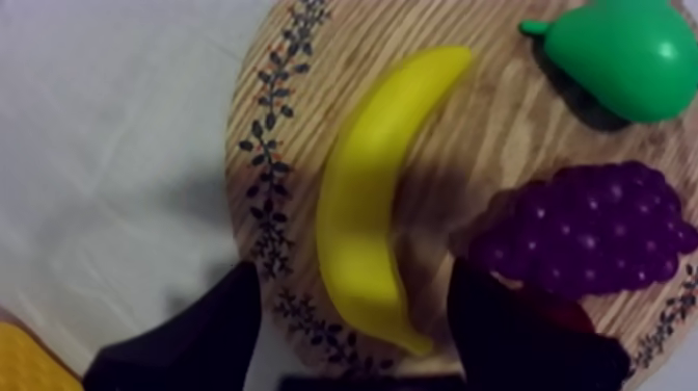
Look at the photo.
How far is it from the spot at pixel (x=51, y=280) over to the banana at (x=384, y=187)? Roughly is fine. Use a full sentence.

Taking depth into account, the spot at pixel (x=51, y=280) and the banana at (x=384, y=187) are 25 centimeters apart.

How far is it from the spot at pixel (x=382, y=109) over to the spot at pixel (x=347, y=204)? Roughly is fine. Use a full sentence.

Taking depth into account, the spot at pixel (x=382, y=109) and the spot at pixel (x=347, y=204) are 4 centimeters apart.

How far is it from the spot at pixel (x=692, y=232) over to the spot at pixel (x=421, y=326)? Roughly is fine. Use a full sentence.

Taking depth into account, the spot at pixel (x=692, y=232) and the spot at pixel (x=421, y=326) are 16 centimeters apart.

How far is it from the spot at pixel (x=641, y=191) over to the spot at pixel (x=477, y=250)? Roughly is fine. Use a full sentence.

Taking depth into account, the spot at pixel (x=641, y=191) and the spot at pixel (x=477, y=250) are 9 centimeters apart.

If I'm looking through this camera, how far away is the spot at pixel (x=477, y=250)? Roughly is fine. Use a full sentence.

Along the camera's viewing axis, the spot at pixel (x=477, y=250) is 18 centimeters out.

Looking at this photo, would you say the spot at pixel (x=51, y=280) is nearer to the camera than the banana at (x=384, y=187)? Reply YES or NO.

NO

